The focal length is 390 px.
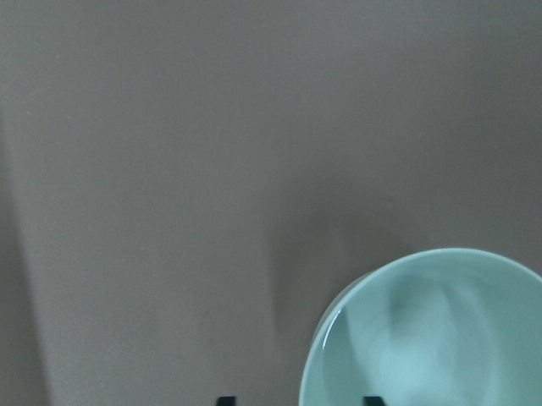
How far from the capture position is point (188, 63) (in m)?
0.19

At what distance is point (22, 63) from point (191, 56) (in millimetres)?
80

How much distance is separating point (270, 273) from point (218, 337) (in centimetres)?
3.9

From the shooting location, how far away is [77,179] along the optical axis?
18.7 centimetres

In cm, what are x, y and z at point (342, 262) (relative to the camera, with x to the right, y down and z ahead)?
(3.5, 2.8, 19.4)

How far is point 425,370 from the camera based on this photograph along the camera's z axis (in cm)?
19.0

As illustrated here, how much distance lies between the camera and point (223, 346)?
0.19m

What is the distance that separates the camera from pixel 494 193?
201mm

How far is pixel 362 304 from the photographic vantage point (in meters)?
0.19

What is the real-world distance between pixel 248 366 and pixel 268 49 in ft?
0.51

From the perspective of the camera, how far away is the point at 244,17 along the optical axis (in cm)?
19.6

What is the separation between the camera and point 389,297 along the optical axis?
0.19 m

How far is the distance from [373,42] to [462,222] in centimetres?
10.2

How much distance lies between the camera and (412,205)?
19.8cm

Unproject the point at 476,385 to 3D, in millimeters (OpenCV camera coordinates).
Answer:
(99, 87, 189)

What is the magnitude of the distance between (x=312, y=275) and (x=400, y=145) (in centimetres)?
7.8

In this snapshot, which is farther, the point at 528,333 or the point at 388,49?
the point at 388,49

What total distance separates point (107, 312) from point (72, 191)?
0.196 feet

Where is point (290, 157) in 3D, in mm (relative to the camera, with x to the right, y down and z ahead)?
(9, -24, 194)
